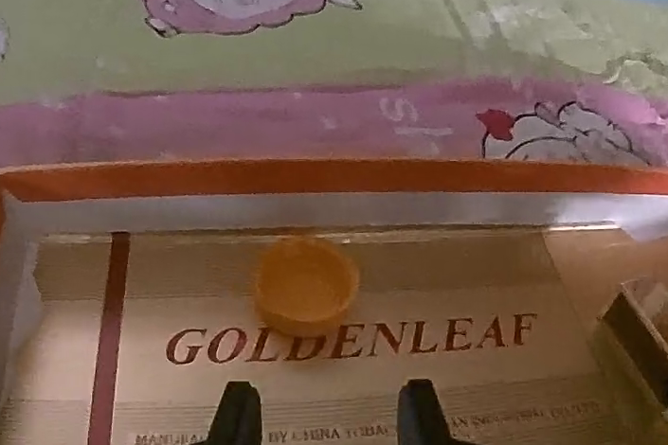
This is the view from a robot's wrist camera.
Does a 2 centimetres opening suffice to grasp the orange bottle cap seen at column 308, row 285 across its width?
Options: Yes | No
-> No
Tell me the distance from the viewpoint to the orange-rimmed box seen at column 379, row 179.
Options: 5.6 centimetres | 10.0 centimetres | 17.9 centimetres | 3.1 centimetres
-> 17.9 centimetres
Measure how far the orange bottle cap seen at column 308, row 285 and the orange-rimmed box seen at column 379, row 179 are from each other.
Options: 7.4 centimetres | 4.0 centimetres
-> 4.0 centimetres
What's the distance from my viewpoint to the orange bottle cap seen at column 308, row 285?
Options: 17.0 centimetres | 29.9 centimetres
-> 17.0 centimetres
